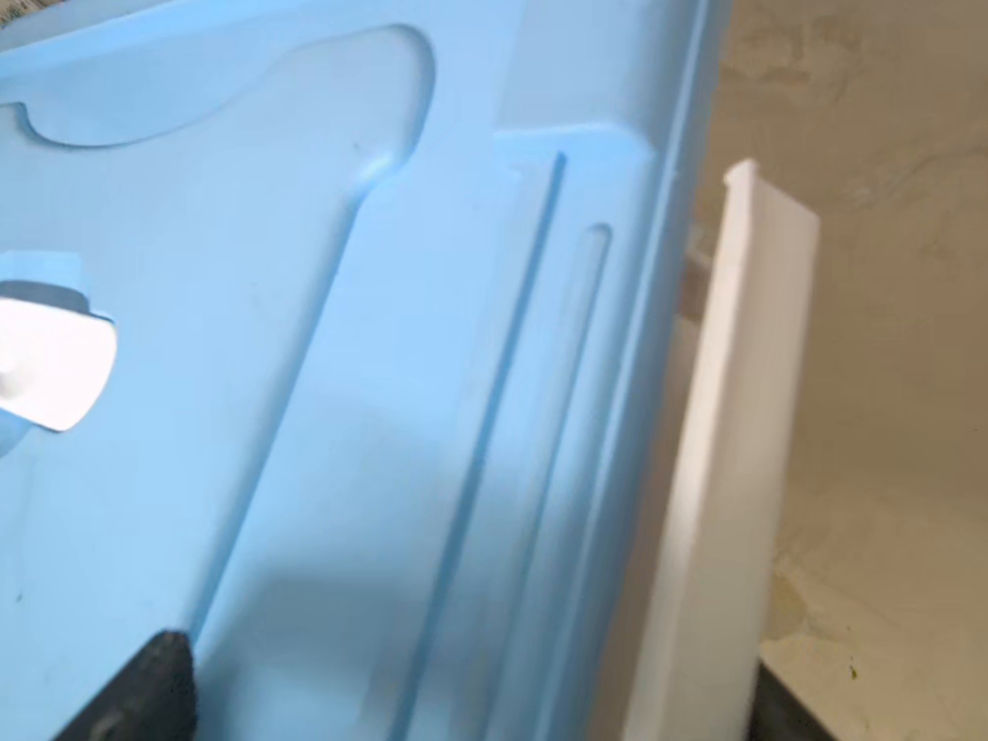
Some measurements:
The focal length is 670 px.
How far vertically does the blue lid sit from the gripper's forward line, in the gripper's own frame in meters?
up by 0.052 m
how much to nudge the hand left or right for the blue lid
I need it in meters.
left by 0.019 m
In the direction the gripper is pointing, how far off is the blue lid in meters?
0.069 m
